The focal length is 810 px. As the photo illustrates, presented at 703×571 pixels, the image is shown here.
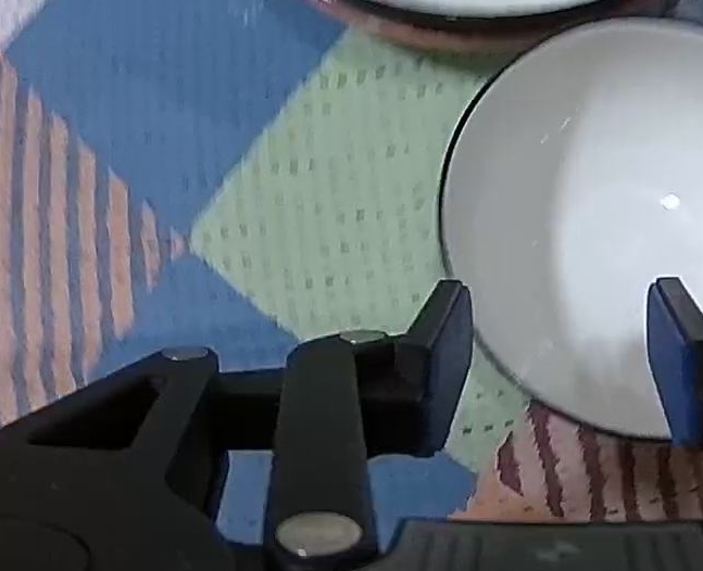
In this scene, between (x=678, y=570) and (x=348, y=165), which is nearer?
(x=678, y=570)

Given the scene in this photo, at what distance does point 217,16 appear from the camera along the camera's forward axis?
30.0cm

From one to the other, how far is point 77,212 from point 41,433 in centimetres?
22.2

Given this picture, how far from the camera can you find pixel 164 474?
76 mm

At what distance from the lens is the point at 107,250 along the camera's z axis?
28.7cm

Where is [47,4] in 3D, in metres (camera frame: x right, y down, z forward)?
(-0.133, -0.108, 0.312)

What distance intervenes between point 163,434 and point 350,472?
0.067 ft

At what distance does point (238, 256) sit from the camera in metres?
0.28

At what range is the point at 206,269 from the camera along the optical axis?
28.1 centimetres

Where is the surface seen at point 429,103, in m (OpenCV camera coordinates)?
(0.027, -0.064, 0.282)

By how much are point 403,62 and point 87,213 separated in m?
0.13

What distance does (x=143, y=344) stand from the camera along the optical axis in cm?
27.8

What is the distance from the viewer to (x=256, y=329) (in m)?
0.27

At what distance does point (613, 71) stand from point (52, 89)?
8.44 inches

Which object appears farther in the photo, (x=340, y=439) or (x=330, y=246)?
(x=330, y=246)

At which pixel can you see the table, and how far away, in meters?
(108, 114), 0.298 meters

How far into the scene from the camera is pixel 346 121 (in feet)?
0.94
